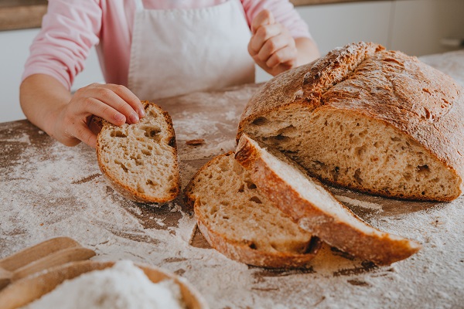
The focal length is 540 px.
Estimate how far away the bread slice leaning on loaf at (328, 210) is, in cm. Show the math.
Opposite edges: (234, 154), (402, 260)
Physical size: about 16.3 cm
Apparent size = sqrt((402 - 234)^2 + (260 - 154)^2) = 199 px
Distance from the camera = focal length * physical size / apparent size = 540 * 16.3 / 199 = 44.2 cm
